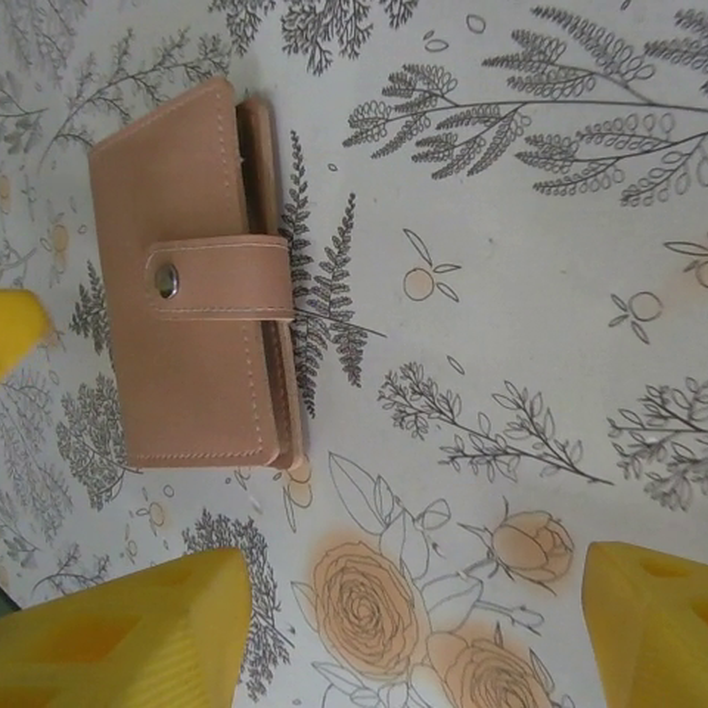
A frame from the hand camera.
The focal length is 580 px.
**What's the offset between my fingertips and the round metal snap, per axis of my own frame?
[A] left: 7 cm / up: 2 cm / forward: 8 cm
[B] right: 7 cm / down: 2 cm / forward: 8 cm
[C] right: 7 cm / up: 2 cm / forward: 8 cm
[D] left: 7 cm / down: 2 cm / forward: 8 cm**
[A] left: 7 cm / up: 2 cm / forward: 8 cm

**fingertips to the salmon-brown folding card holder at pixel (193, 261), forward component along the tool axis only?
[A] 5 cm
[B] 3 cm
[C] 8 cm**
[C] 8 cm

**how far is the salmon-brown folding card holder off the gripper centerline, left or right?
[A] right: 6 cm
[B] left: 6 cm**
[B] left: 6 cm

